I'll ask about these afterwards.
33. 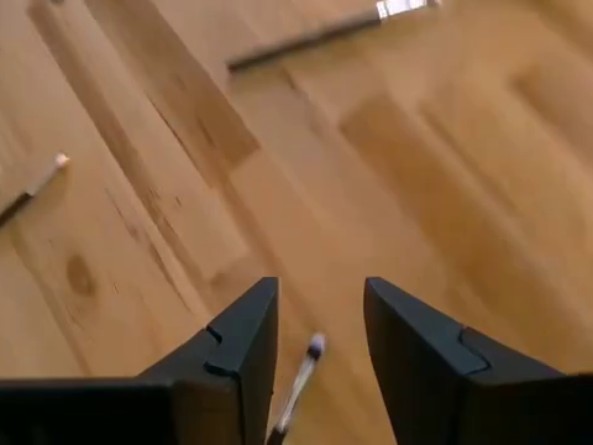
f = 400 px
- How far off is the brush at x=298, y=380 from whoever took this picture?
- Along the camera's viewing axis, the brush at x=298, y=380 is 0.224 m out.
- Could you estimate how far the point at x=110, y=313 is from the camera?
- The scene depth at the point at x=110, y=313 is 0.258 m.
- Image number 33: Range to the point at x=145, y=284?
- The depth of the point at x=145, y=284 is 0.256 m.
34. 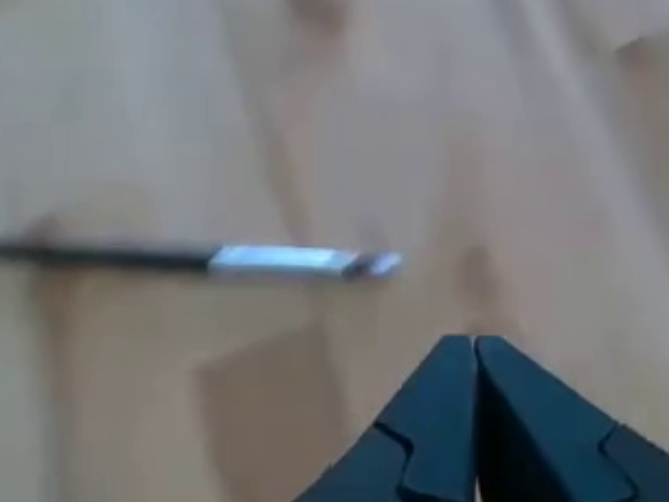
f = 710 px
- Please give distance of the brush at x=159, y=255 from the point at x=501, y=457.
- The brush at x=159, y=255 and the point at x=501, y=457 are 0.151 m apart.
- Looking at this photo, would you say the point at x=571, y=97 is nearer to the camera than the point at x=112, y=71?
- yep
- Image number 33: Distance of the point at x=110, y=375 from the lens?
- From the lens, the point at x=110, y=375 is about 0.250 m away.
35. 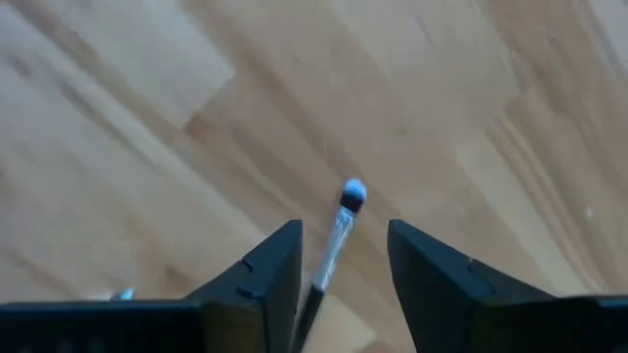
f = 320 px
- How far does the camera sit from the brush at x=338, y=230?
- The range from the camera to the brush at x=338, y=230 is 0.147 m.
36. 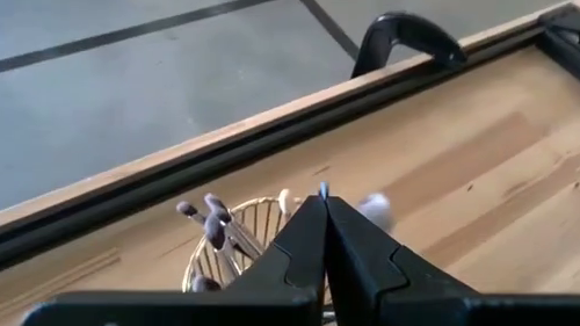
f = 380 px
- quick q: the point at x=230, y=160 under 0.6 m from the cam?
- yep
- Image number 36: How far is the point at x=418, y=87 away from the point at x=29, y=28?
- The distance of the point at x=418, y=87 from the point at x=29, y=28 is about 1.672 m.
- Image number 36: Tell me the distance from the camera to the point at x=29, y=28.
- Relative to the camera, the point at x=29, y=28 sits at a depth of 1.471 m.
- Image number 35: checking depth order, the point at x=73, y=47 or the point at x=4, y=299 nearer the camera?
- Of the point at x=73, y=47 and the point at x=4, y=299, the shallower in depth is the point at x=73, y=47.
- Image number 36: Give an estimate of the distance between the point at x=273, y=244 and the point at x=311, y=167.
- Measured point to point, the point at x=273, y=244 and the point at x=311, y=167 are 0.223 m apart.
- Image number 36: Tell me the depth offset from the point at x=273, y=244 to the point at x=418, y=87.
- The depth of the point at x=418, y=87 exceeds that of the point at x=273, y=244 by 0.280 m.
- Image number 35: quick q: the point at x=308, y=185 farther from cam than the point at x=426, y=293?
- yep
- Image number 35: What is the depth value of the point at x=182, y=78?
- The point at x=182, y=78 appears at a camera distance of 0.125 m.
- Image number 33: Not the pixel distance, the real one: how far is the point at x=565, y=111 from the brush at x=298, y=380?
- The point at x=565, y=111 and the brush at x=298, y=380 sit about 0.211 m from each other.
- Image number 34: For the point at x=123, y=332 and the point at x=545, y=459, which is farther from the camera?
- Between the point at x=123, y=332 and the point at x=545, y=459, the greater distance from the camera belongs to the point at x=123, y=332.
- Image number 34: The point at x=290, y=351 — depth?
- The range from the camera to the point at x=290, y=351 is 0.196 m.
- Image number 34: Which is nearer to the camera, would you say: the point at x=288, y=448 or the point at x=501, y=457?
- Between the point at x=288, y=448 and the point at x=501, y=457, the lens is nearest to the point at x=501, y=457.
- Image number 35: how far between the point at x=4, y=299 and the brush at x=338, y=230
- The real-world distance between the point at x=4, y=299 and the brush at x=338, y=230 is approximately 0.160 m.
